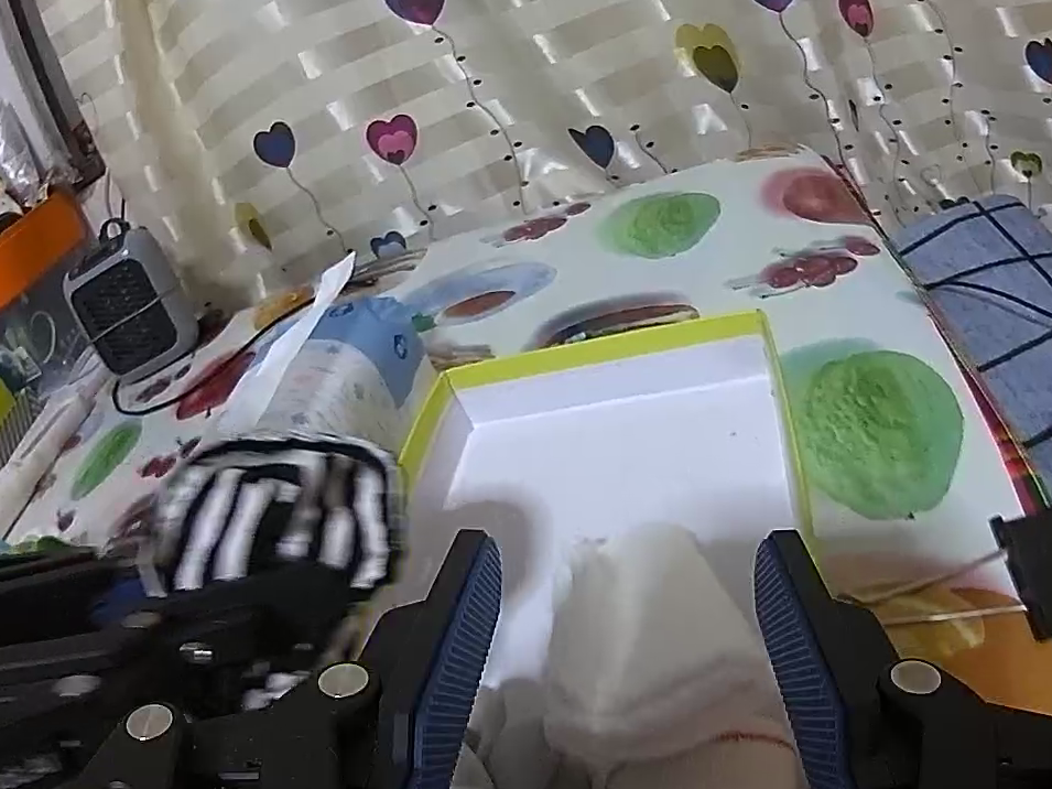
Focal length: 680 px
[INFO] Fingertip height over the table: 85 millimeters.
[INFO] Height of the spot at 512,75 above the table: 92 millimeters.
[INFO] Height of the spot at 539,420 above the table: 0 millimeters.
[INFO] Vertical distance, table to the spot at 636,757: 51 millimeters.
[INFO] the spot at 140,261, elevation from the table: 103 millimeters.
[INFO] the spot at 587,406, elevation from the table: 0 millimeters.
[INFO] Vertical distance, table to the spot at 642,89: 43 millimeters.
